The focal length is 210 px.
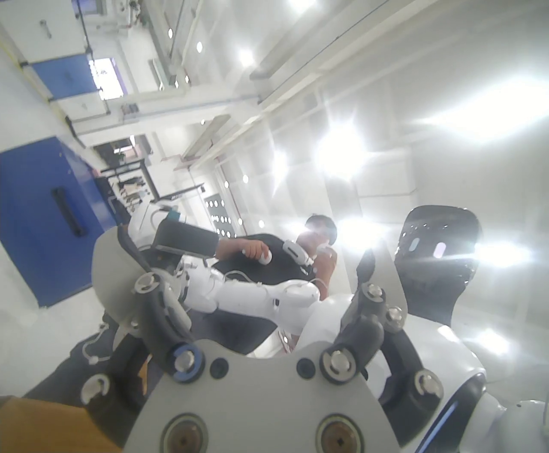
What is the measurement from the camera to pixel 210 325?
2.454 feet

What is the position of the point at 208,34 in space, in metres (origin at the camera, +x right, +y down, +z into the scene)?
(-1.394, -4.558, 4.628)

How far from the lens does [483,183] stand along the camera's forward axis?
3393 millimetres

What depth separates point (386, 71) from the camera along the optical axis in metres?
3.867

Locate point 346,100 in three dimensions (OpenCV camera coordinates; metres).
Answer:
(1.855, -2.905, 4.636)

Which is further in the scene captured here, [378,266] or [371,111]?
[371,111]

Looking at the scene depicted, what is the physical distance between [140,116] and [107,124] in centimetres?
75.4

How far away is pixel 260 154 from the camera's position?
682.6cm

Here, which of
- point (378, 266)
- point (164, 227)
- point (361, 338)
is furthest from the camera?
point (164, 227)

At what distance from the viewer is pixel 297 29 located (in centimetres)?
398.3

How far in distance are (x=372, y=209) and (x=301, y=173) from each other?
7.290 ft

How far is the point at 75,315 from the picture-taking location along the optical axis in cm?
179.0

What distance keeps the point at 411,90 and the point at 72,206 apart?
5.220 metres

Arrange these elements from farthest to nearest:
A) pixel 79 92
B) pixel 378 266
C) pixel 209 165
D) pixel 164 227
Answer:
pixel 209 165
pixel 79 92
pixel 164 227
pixel 378 266

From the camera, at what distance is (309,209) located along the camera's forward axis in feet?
21.077

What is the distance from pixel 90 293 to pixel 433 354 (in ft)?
10.210

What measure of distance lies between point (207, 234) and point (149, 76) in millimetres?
7103

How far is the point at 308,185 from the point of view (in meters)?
6.108

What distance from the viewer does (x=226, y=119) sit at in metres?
6.380

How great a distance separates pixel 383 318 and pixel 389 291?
16 millimetres

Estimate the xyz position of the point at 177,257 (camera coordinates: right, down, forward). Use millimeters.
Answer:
(-98, 34, 225)

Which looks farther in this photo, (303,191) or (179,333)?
(303,191)

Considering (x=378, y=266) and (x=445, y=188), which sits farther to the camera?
(x=445, y=188)
